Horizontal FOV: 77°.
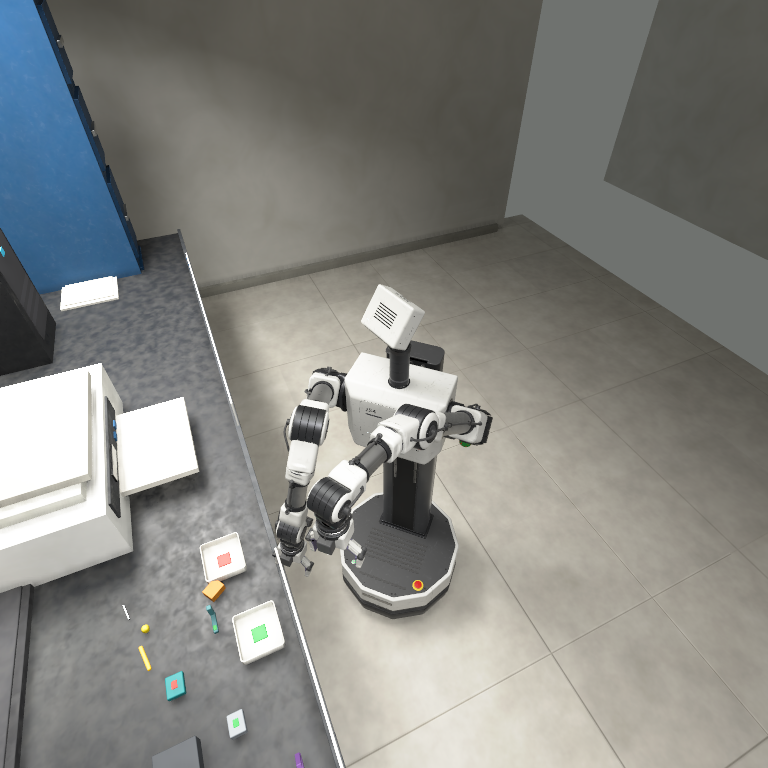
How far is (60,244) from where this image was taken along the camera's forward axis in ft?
8.206

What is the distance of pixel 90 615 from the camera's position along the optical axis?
1.387 metres

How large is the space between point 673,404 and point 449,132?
2.905m

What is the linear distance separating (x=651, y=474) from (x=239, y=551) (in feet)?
7.948

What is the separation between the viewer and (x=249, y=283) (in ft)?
14.094

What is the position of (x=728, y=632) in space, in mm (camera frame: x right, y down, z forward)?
(1579, 1139, 2194)

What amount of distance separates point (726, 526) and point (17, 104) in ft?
13.160

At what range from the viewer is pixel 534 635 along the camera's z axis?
7.173 feet

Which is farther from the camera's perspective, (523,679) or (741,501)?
(741,501)

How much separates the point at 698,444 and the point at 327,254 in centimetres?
331.9

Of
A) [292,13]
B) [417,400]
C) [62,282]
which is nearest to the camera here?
[417,400]

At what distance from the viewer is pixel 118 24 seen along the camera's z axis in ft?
9.539

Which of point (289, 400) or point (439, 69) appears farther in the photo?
point (439, 69)

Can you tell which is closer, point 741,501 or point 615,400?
point 741,501

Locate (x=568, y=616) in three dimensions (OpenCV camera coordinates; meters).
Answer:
(0.866, 1.091, 2.246)

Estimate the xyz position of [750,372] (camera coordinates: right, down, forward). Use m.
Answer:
(2.662, -0.084, 3.478)

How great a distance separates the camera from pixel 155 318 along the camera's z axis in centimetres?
244.8

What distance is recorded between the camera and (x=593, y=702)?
1996 mm

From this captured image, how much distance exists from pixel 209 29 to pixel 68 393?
2.748 meters

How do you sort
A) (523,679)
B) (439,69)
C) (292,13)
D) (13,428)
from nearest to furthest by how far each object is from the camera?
(13,428) < (523,679) < (292,13) < (439,69)

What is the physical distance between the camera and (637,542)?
2.516 metres

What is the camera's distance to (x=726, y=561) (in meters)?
2.440

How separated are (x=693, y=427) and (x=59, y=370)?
3606mm
